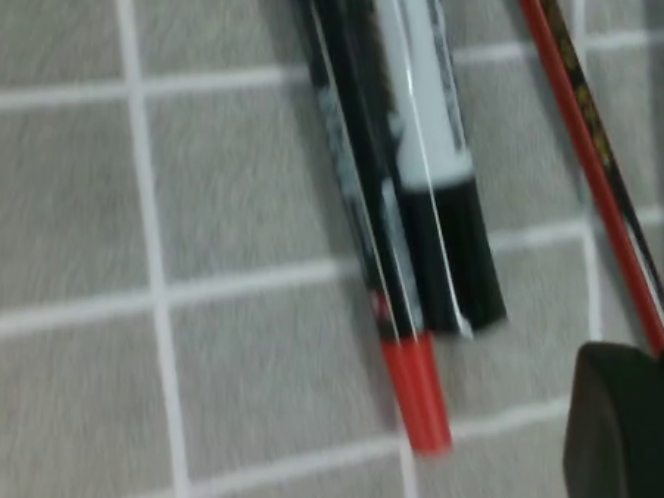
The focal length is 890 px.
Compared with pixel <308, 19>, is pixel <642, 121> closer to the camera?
No

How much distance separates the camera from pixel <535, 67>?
18.8 cm

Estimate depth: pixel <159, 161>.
16.5 cm

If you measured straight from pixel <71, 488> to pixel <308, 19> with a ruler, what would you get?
9.8 cm

